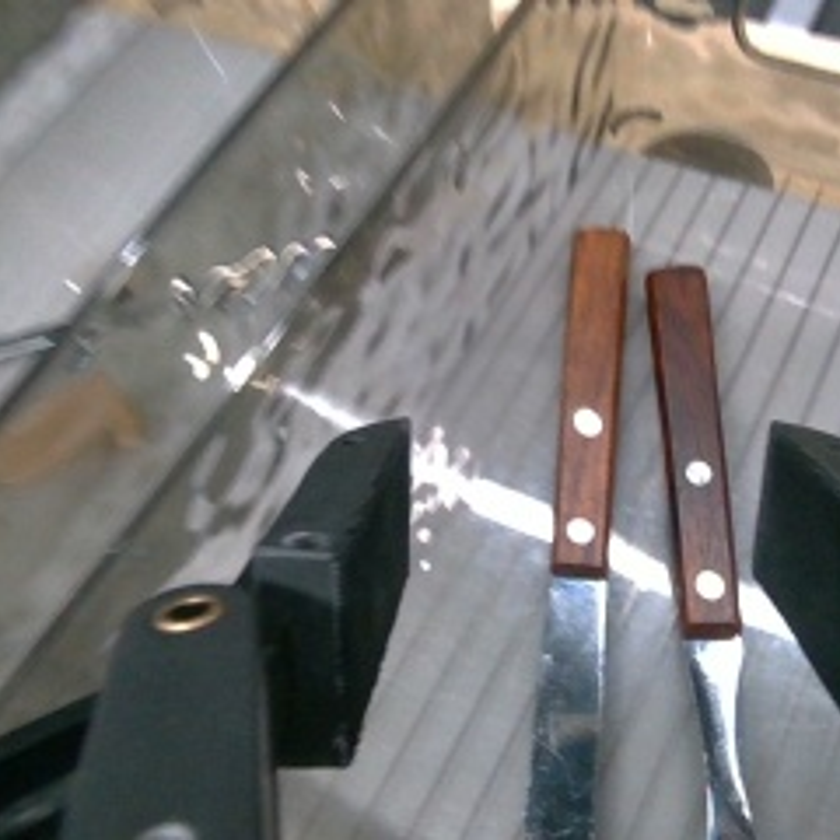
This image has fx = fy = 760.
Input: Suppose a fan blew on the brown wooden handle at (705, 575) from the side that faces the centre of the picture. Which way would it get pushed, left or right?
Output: Right
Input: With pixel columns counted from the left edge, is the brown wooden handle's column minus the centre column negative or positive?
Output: Positive
